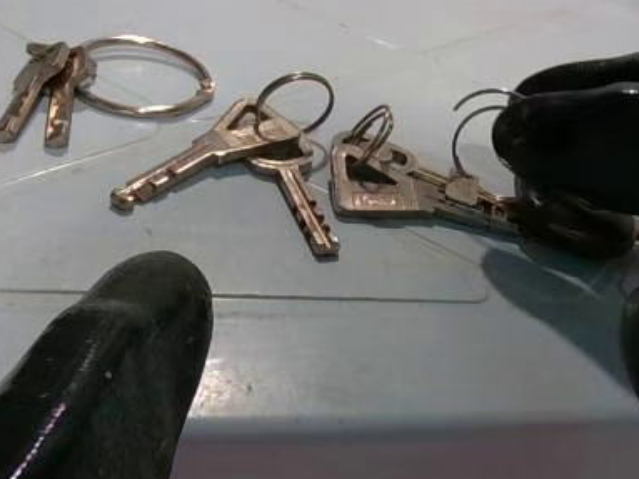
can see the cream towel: NO
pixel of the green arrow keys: green arrow keys not found
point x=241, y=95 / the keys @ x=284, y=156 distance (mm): 33
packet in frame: NO
